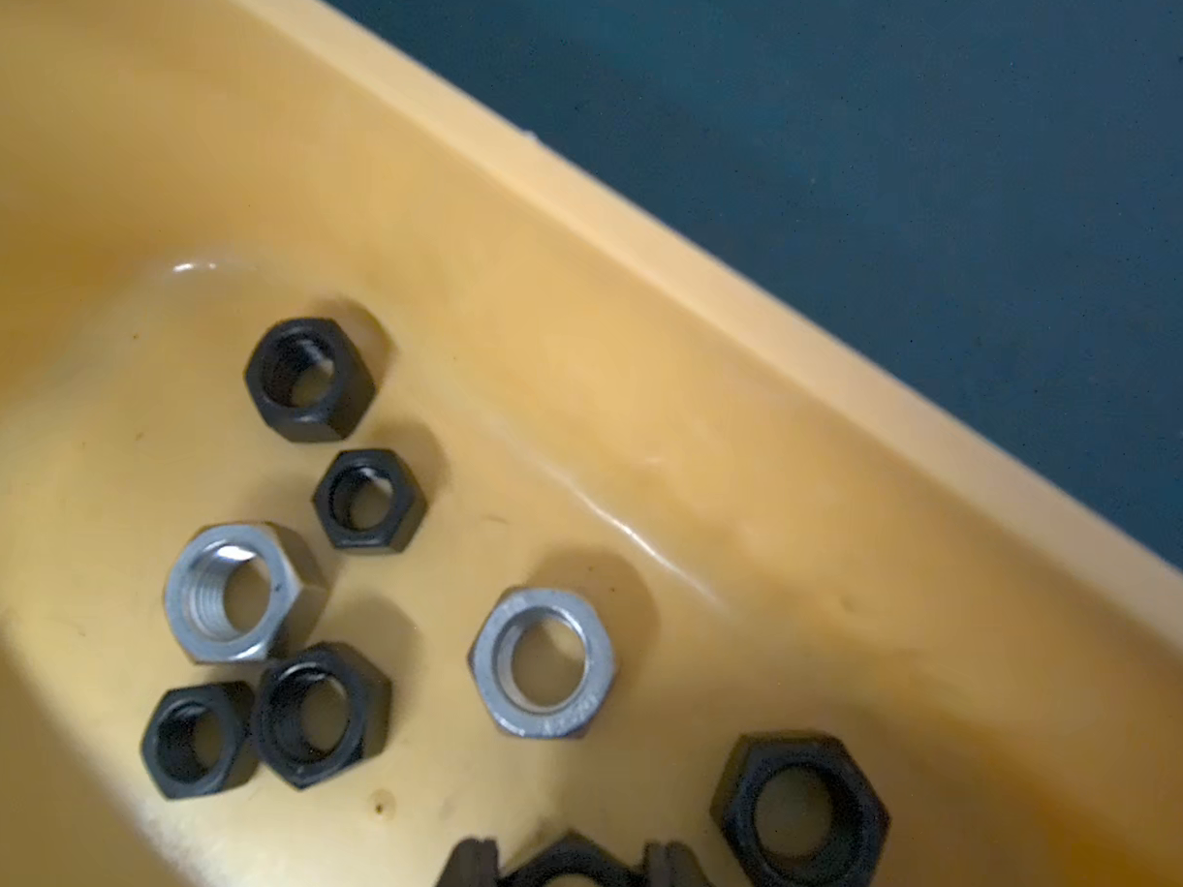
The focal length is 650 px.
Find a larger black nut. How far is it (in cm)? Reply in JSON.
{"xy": [307, 346], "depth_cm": 12.9}
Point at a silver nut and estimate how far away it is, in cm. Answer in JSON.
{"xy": [223, 547], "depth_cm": 12.0}
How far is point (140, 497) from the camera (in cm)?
13.8
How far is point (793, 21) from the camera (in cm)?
15.8
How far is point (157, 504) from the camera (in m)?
0.137
